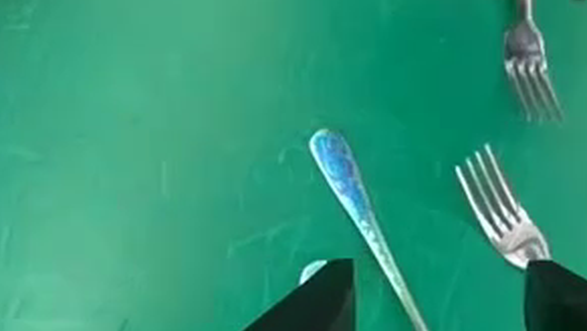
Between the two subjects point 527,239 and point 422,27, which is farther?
point 422,27

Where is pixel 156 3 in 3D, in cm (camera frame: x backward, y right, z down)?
(-32.3, -6.4, -7.7)

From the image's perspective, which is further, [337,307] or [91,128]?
[91,128]

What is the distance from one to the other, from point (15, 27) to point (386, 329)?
0.214m

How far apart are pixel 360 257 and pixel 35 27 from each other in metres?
0.179

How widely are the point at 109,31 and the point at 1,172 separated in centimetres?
7.9

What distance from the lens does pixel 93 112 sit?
303mm

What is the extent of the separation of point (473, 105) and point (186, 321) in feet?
0.570

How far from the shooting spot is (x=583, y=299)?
8.4 cm

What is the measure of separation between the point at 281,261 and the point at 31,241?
10.3 centimetres

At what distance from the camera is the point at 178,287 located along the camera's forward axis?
28.5 centimetres

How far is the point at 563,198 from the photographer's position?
1.051 ft

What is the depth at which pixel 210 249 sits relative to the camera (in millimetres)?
292

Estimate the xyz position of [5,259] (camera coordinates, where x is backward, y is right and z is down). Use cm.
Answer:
(-28.1, -11.5, 3.8)

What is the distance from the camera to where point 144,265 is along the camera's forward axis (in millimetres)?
286

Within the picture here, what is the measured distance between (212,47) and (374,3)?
87 mm

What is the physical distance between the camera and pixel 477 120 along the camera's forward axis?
0.327 m

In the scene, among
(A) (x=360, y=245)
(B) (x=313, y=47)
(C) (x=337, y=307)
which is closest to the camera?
(C) (x=337, y=307)

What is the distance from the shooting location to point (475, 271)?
303 millimetres

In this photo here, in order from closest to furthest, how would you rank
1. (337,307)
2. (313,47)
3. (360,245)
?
(337,307) → (360,245) → (313,47)

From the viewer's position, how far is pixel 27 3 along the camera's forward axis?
315mm

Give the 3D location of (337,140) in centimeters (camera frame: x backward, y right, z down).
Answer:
(-31.3, 2.2, -1.2)
